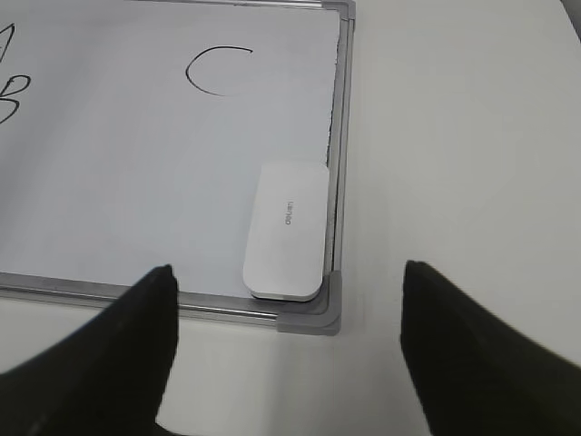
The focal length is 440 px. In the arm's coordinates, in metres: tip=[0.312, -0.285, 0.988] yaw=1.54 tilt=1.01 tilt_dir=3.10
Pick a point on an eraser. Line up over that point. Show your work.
Eraser: at (286, 232)
Spot straight below the gripper: (281, 414)
Offset right in the image ≈ 0.005 m
Offset up in the image ≈ 0.128 m
Image right, in the arm's axes = (cos(yaw), sin(yaw)) = (cos(1.54), sin(1.54)) = (0.031, 1.000)
Image up, in the arm's axes = (-sin(yaw), cos(yaw)) = (-1.000, 0.031)
Move = offset right * image right + offset up * image up = 0.005 * (0.031, 1.000) + 0.128 * (-1.000, 0.031) = (-0.128, 0.009) m
Target = tip + move = (0.312, -0.285) + (-0.128, 0.009) = (0.184, -0.276) m
Distance to move = sqrt((-0.128)^2 + 0.009^2) = 0.128 m
Already lined up (within 0.02 m)? 0.128 >= 0.02, so no
